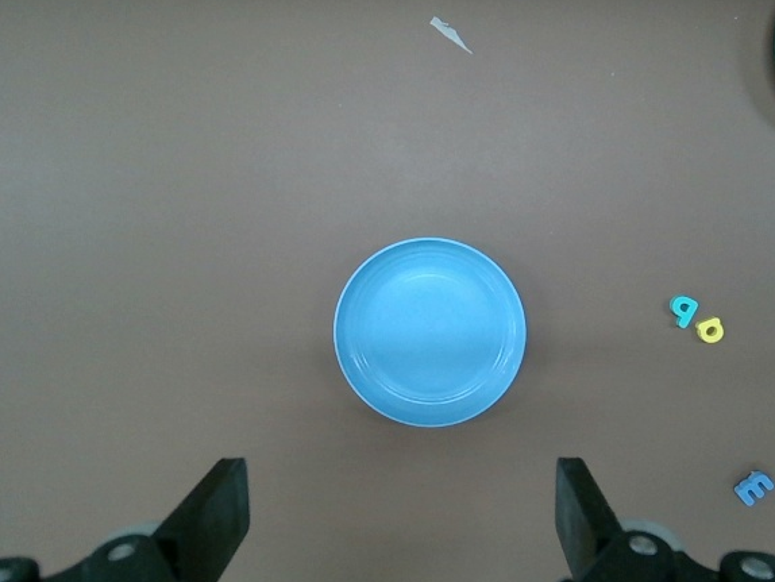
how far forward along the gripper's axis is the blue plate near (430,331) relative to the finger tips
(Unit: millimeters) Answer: The gripper's remaining advance to be level with the blue plate near (430,331) is 392 mm.
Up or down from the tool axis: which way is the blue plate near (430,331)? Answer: In gripper coordinates, pointing straight at the blue plate near (430,331) requires the gripper to move down.
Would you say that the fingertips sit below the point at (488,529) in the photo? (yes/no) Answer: No.
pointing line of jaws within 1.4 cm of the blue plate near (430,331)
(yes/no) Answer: no
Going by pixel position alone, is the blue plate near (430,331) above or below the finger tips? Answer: The blue plate near (430,331) appears above the finger tips in the photo.
